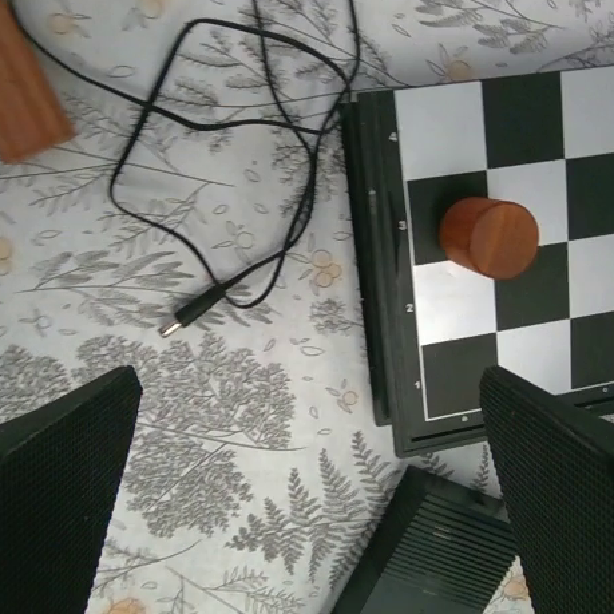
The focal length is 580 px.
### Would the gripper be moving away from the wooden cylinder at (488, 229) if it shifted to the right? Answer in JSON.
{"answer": false}

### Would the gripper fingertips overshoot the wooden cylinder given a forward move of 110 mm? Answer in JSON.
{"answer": true}

